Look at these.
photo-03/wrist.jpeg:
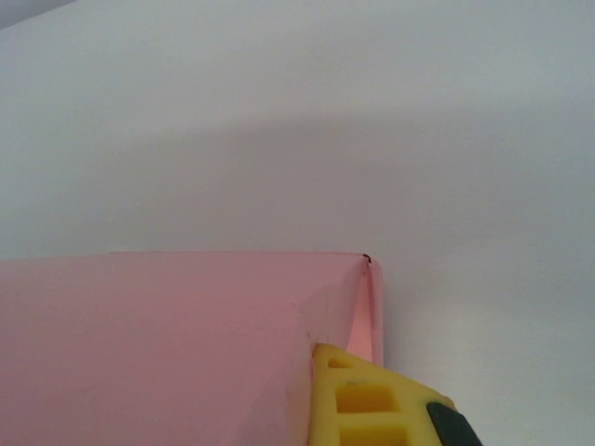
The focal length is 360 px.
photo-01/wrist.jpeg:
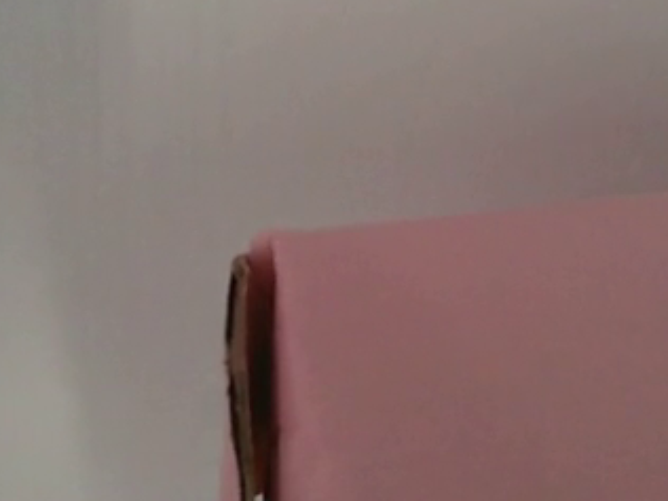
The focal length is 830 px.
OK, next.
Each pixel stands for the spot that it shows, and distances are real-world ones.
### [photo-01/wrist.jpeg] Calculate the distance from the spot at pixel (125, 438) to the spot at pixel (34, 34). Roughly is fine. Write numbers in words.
ninety-one millimetres

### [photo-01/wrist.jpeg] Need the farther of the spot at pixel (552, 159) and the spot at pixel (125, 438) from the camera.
the spot at pixel (125, 438)

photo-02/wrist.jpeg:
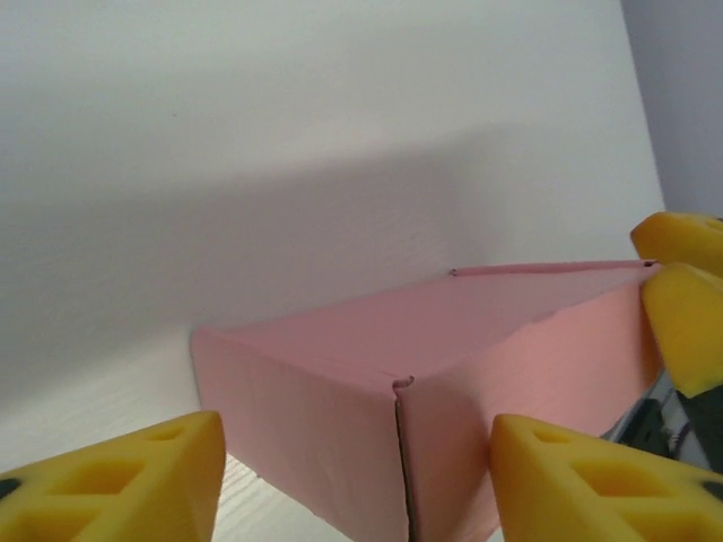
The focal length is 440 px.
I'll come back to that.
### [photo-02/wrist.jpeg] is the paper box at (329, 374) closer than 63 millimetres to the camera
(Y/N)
N

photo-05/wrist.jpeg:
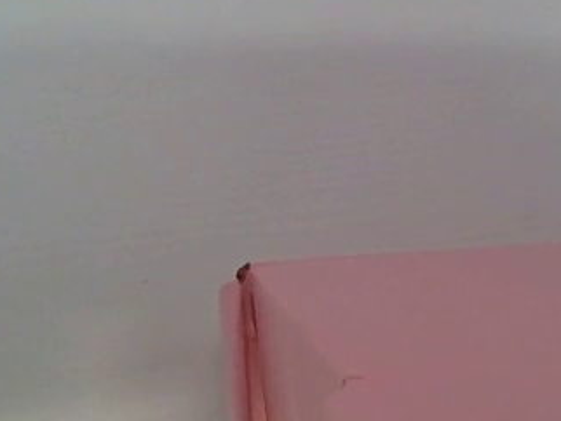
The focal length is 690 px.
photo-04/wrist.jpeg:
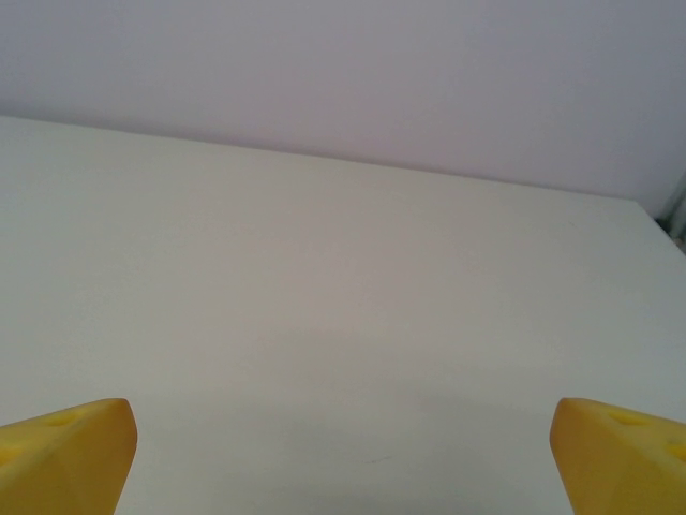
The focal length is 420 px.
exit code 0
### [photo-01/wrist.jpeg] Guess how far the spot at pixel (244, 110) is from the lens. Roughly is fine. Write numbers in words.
one hundred thirty-nine millimetres

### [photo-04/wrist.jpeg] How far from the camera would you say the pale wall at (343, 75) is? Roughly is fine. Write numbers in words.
four hundred eighty-seven millimetres

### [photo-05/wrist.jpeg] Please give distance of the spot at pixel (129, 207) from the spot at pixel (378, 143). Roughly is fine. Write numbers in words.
eighty-two millimetres

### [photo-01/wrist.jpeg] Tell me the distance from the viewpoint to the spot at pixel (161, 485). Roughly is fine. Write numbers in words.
one hundred eighty-nine millimetres

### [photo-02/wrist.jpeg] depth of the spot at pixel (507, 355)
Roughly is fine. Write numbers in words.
one hundred six millimetres

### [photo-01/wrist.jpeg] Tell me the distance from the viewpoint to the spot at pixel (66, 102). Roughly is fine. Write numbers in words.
one hundred forty-three millimetres

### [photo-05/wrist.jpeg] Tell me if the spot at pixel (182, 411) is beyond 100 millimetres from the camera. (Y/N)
Y

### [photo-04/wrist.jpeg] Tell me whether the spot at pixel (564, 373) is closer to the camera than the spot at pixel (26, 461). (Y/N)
N

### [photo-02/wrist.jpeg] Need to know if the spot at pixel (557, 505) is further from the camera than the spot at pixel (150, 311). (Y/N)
N

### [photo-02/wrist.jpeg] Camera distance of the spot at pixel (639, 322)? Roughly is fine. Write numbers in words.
one hundred fifty-seven millimetres

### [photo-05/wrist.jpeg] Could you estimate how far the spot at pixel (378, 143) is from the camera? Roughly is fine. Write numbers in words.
two hundred twenty-four millimetres

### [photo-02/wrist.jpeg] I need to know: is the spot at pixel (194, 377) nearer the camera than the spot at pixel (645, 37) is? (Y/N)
Y

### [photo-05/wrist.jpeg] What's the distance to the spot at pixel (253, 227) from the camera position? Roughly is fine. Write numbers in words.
two hundred ten millimetres

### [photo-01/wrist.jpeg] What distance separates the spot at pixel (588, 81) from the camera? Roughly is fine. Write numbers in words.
one hundred twenty-nine millimetres

